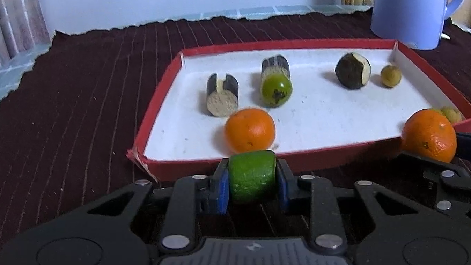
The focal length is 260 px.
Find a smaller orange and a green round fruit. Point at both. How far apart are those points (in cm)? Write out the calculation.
Smaller orange: pixel (250, 129), depth ≈ 20.2 cm
Green round fruit: pixel (276, 86), depth ≈ 25.9 cm
Difference in the image plane ≈ 4.4 cm
Depth difference = 25.9 − 20.2 = 5.7 cm
Total distance = √(difference in the image plane² + depth difference²) = √(4.4² + 5.7²) = 7.2 cm
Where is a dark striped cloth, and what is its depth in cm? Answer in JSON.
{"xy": [56, 143], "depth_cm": 23.5}
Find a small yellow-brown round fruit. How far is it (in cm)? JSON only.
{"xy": [390, 75], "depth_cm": 28.1}
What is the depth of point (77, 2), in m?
0.814
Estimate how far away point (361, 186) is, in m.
0.089
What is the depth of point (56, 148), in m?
0.227
